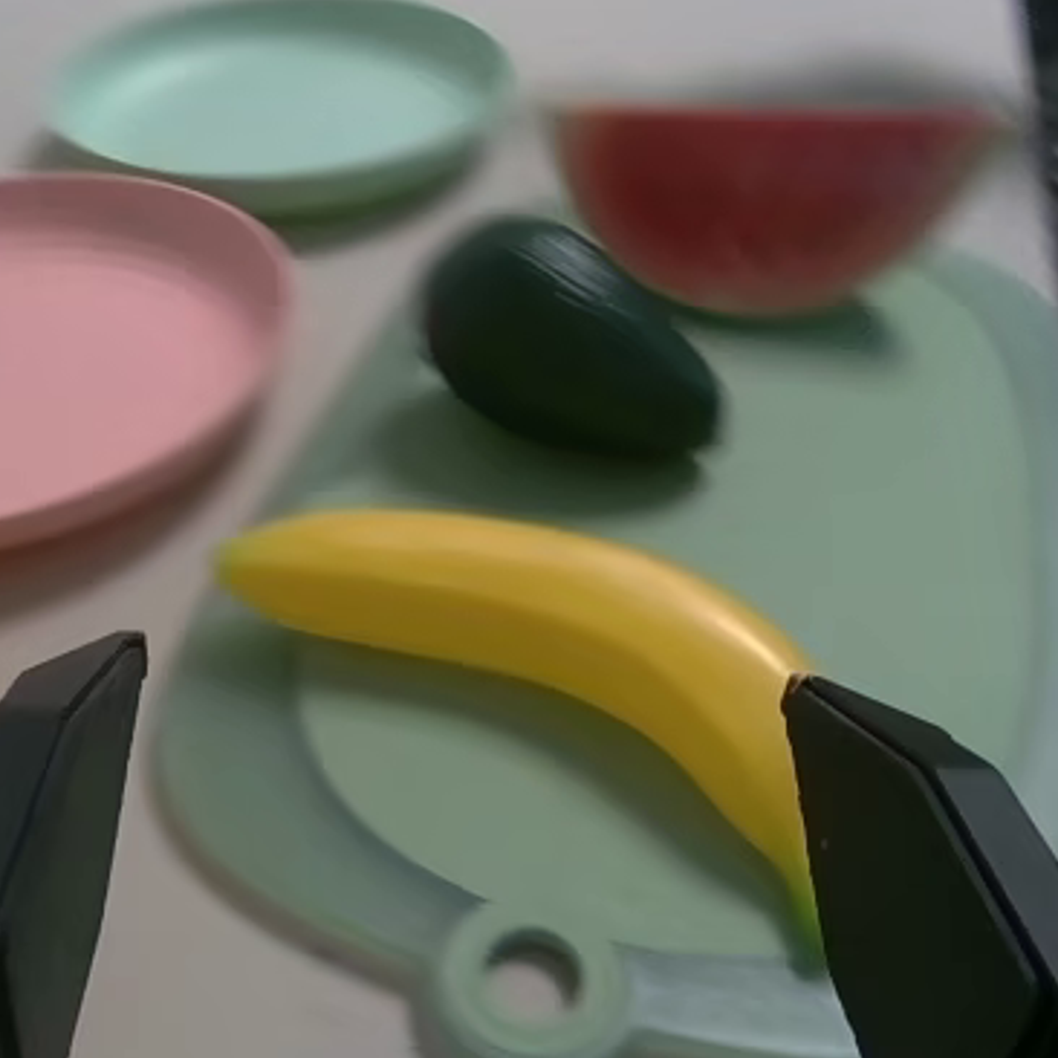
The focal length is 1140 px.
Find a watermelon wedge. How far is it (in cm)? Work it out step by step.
Location: (758, 212)
Endpoints: (578, 208), (942, 211)
Apparent size = sqrt((942 - 578)^2 + (211 - 208)^2) = 364 px
Actual size ≈ 10.4 cm
Distance = focal length * actual size / apparent size = 1140 * 10.4 / 364 = 32.6 cm
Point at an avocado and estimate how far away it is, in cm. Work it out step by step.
Location: (547, 339)
Endpoints: (446, 255), (687, 453)
Apparent size = sqrt((687 - 446)^2 + (453 - 255)^2) = 312 px
Actual size ≈ 8.3 cm
Distance = focal length * actual size / apparent size = 1140 * 8.3 / 312 = 30.3 cm
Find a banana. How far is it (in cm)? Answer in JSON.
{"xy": [605, 622], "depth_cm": 23.2}
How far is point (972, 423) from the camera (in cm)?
31.7
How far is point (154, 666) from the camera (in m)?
0.273
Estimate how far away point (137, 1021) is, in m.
0.212
